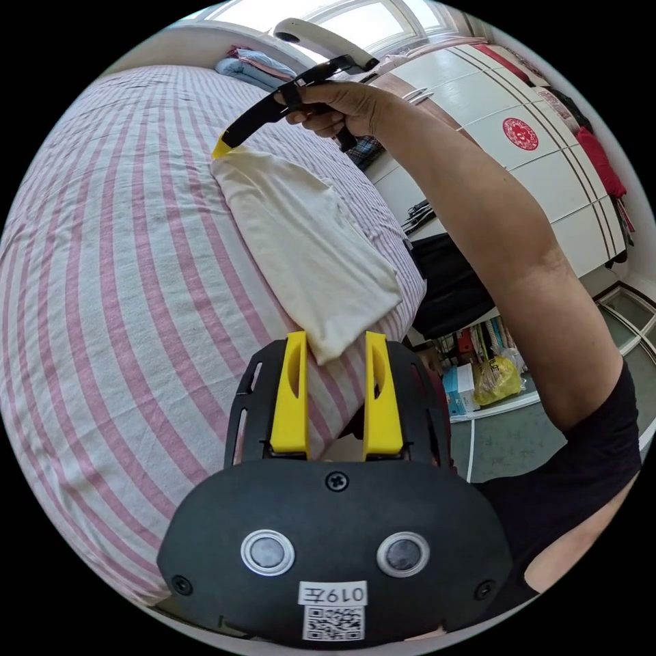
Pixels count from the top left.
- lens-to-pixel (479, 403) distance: 222cm
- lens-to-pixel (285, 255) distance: 39cm
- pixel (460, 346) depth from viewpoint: 284cm
